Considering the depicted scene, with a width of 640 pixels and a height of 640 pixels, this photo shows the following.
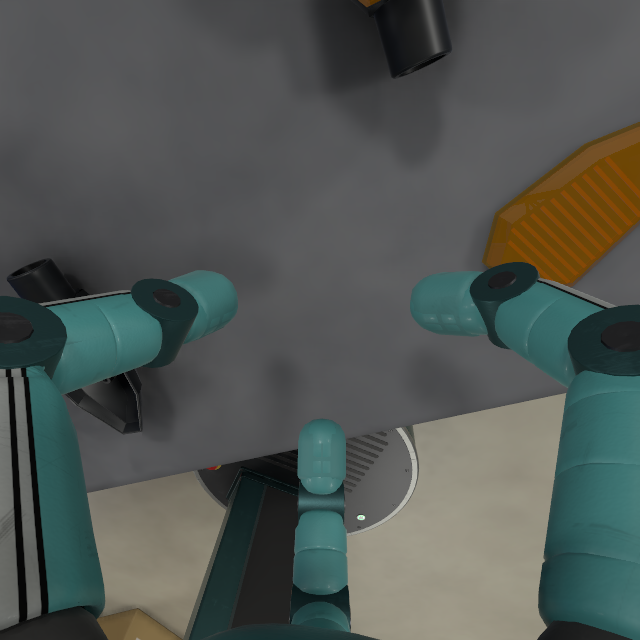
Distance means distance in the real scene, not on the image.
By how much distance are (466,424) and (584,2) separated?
1.108 m

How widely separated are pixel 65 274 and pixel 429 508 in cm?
136.8

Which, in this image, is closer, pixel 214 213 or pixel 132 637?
pixel 214 213

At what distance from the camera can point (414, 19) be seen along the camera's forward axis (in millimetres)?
109

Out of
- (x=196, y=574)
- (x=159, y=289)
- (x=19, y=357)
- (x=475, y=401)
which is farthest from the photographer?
(x=196, y=574)

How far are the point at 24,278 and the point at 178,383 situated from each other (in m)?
0.088

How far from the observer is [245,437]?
0.234 m

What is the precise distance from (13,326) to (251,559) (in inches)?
33.20

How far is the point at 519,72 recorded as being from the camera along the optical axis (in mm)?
134

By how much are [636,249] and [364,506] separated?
91.6cm

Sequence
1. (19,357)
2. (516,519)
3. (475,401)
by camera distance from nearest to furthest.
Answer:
(19,357), (475,401), (516,519)

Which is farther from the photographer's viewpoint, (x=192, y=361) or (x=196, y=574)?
(x=196, y=574)

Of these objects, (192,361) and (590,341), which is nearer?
(590,341)

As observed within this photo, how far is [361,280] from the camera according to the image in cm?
17.7

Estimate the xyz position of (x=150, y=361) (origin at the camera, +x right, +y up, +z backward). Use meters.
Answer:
(-0.042, -0.010, -0.097)

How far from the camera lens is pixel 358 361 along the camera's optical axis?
199 millimetres

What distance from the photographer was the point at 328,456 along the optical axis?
146mm

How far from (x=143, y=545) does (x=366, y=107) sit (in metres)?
1.892

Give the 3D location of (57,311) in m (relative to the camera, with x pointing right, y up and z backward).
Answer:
(-0.052, 0.002, -0.078)

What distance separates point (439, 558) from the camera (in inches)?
56.21

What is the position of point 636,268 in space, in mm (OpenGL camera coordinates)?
(130, 21, -162)

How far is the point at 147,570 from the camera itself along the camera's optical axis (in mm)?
1680

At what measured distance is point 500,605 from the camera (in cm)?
153.8
